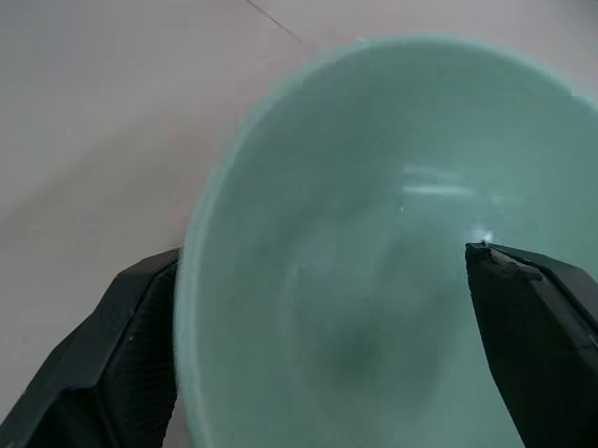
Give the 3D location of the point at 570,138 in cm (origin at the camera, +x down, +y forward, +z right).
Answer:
(-2.2, 10.5, 7.0)

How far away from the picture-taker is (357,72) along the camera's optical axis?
8.3 cm

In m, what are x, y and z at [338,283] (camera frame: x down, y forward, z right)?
(0.017, 0.117, 0.011)

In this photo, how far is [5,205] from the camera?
0.393 feet

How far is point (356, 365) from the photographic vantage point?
4.37 inches

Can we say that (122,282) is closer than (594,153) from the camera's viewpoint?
Yes

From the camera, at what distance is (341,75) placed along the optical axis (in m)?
0.081

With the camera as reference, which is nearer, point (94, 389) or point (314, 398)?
point (94, 389)

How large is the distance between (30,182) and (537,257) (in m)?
0.136

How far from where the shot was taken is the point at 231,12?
17.8cm

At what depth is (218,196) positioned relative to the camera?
0.071 metres

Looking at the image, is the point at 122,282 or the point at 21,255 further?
the point at 21,255

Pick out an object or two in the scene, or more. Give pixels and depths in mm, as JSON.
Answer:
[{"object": "green bowl", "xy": [386, 266], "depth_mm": 121}]

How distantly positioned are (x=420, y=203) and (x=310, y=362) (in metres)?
0.055

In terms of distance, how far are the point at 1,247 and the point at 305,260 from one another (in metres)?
0.085

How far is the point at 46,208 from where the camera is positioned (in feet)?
0.404

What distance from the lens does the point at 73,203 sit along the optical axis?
0.126 m

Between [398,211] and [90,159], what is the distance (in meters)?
0.099
